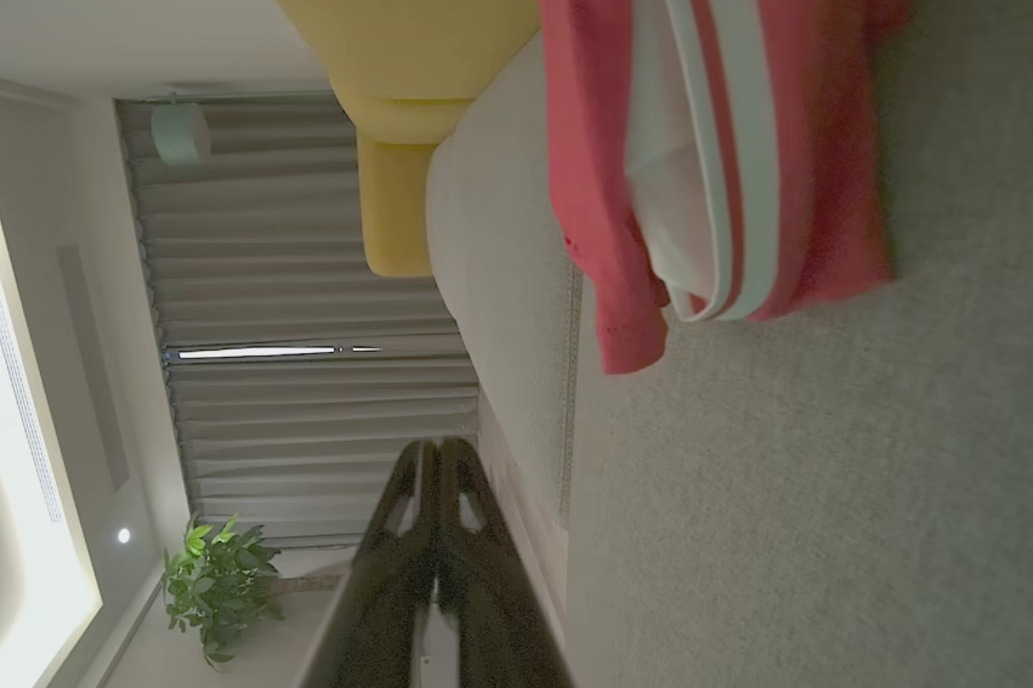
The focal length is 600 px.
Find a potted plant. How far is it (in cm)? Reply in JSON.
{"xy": [220, 585], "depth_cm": 335.3}
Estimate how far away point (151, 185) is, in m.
3.434
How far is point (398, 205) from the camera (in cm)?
268.2
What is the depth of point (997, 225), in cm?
11.2
